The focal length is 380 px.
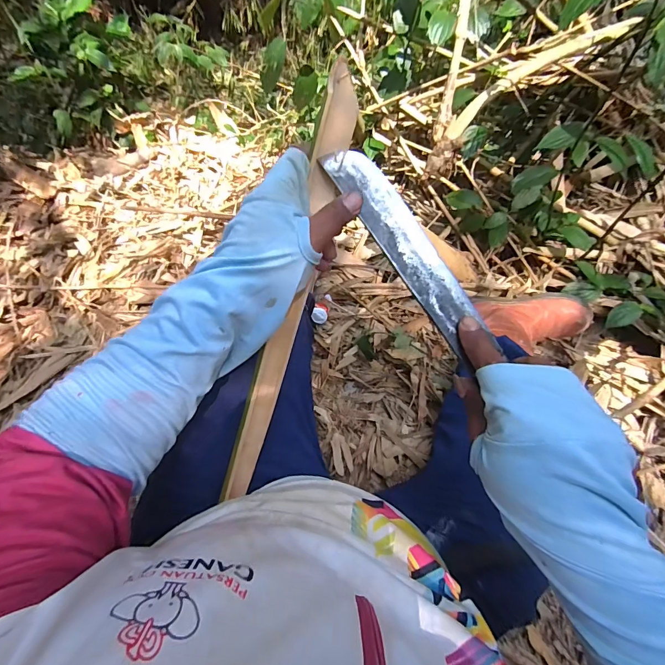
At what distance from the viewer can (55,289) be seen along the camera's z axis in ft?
3.245

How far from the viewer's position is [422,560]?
329 millimetres

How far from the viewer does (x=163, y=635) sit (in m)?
0.169

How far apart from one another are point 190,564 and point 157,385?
4.71 inches

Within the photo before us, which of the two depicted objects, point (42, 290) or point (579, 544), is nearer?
point (579, 544)

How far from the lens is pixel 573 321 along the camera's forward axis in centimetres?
83.8

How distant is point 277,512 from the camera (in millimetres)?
323

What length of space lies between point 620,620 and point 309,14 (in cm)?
106.9

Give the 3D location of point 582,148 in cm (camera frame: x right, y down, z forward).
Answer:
(54.8, -40.7, 82.9)

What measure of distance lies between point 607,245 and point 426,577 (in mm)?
977

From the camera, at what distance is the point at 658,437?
87.1 cm

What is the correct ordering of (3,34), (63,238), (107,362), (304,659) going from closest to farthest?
(304,659) → (107,362) → (63,238) → (3,34)

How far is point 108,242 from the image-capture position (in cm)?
118.9

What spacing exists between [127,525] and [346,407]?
0.565 m

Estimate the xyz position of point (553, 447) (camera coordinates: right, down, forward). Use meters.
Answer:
(0.139, 0.072, 0.246)

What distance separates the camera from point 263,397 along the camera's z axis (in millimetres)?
383

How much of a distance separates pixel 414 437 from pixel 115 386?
2.030 ft

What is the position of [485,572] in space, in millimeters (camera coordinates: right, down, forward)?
(181, 285, 470)

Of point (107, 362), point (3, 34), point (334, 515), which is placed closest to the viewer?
point (107, 362)

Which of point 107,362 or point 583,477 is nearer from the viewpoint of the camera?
point 583,477

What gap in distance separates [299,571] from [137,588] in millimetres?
97

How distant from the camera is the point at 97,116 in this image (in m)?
1.701

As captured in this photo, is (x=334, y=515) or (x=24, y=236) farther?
(x=24, y=236)
